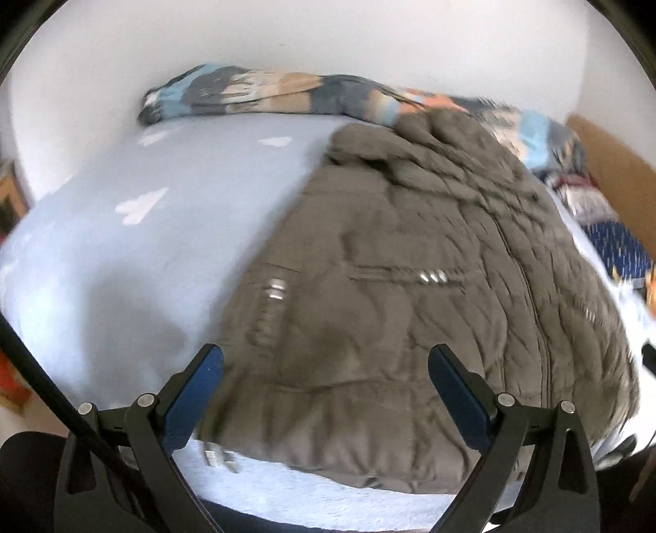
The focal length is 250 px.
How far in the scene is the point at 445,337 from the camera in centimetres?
16.6

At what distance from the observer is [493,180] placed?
0.291 m

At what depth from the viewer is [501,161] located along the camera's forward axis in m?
0.316

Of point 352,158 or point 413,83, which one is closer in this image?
point 352,158

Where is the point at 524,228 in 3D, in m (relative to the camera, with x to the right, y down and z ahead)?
(0.295, -0.067, 0.287)

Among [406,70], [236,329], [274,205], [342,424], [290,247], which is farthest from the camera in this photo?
[406,70]

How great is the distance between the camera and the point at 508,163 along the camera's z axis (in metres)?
0.328

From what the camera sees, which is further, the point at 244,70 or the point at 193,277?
the point at 244,70

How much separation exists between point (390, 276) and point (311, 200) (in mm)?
109

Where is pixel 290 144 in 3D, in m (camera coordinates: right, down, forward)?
(-0.072, -0.258, 0.453)

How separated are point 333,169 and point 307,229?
0.426ft

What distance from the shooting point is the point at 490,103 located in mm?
616

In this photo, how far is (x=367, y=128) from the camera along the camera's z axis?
0.351 meters

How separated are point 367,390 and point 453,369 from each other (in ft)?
0.236

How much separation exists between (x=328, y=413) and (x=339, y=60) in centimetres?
127.1

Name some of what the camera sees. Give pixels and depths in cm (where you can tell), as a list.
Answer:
- pale blue bed (122, 245): 22.9 cm
- grey-brown quilted jacket (410, 287): 19.2 cm
- patterned duvet (254, 94): 60.0 cm
- white wall (328, 37)

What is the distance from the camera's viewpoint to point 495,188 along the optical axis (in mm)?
291

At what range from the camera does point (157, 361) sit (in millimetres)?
155
